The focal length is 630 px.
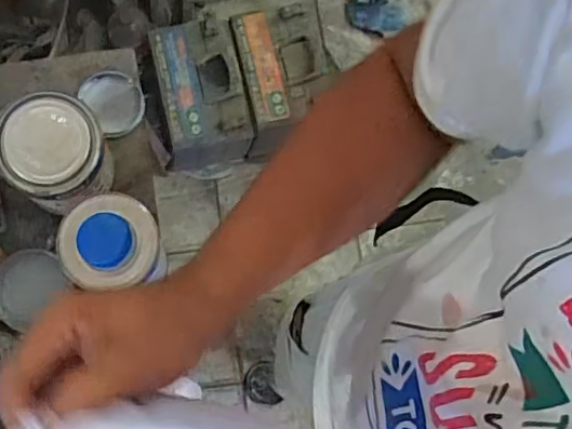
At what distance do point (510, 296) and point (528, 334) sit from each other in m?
0.019

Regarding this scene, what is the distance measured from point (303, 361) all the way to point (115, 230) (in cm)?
24.8

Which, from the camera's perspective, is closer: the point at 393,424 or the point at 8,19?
the point at 393,424

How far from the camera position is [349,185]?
395 millimetres

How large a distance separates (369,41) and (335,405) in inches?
50.49

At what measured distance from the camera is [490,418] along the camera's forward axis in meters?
0.312

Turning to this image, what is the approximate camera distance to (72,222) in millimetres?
500

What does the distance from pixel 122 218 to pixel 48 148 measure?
5.69 inches

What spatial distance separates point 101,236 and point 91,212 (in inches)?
0.99

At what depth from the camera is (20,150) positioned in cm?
57.6

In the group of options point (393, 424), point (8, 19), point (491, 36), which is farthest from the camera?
point (8, 19)

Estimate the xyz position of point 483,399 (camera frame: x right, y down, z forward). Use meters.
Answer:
(0.093, 0.090, 0.323)

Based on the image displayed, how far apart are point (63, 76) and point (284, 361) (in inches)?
16.71

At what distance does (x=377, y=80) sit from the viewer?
0.411 metres

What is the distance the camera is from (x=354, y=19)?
1644 millimetres

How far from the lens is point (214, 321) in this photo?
1.112ft

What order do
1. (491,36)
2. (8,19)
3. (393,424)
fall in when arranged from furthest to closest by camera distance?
(8,19), (393,424), (491,36)

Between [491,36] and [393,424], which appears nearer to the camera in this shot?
[491,36]

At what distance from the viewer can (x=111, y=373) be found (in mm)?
287

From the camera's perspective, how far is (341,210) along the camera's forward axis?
0.396 m

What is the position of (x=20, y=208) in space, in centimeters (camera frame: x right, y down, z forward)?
(-30.6, -0.8, 68.7)

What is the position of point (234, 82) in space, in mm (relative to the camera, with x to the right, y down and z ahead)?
(-111, -269, 1292)
